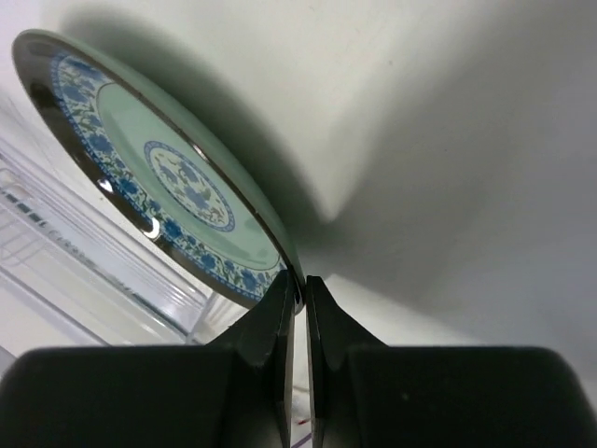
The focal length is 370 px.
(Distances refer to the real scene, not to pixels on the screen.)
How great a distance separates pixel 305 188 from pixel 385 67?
55 millimetres

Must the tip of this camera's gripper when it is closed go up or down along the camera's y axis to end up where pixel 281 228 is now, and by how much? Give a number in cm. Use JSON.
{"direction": "up", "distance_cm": 2.2}

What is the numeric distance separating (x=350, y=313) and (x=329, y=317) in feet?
0.298

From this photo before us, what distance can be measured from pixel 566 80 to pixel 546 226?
34mm

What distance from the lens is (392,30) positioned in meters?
0.068

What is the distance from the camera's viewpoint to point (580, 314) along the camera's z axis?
0.094 metres

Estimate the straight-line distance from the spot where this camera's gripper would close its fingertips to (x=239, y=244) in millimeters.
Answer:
50

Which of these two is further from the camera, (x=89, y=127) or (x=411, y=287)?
(x=89, y=127)

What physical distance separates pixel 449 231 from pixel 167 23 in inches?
3.81

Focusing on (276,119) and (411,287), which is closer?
(276,119)

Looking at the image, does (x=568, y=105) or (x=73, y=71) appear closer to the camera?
(x=568, y=105)

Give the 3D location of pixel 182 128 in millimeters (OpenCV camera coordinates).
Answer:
(-36, -29, 106)

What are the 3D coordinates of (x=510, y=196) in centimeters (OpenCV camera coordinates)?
(4.5, -0.7, 8.0)

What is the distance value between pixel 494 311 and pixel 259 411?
9.2 centimetres

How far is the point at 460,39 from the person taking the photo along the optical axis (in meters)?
0.062

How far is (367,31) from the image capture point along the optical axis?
71mm

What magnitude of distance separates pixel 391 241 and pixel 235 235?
0.294ft

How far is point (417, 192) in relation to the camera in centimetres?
9.5

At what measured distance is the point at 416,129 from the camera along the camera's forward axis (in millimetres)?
81

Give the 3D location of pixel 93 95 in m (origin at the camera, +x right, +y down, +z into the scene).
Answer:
(-0.085, -0.054, 0.147)

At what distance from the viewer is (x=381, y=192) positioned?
0.338 feet

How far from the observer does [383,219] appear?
112mm

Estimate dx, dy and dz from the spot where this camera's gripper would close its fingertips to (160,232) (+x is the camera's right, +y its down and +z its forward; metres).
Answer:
(-0.083, -0.019, 0.070)

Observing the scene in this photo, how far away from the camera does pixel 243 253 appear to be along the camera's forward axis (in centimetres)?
18.9

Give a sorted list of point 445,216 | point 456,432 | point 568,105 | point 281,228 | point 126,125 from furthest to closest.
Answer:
point 126,125 → point 281,228 → point 445,216 → point 568,105 → point 456,432

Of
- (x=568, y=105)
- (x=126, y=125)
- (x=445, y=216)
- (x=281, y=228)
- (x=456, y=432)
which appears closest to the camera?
(x=456, y=432)

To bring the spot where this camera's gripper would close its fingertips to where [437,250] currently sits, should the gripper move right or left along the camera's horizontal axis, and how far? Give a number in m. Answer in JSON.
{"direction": "right", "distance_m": 0.042}
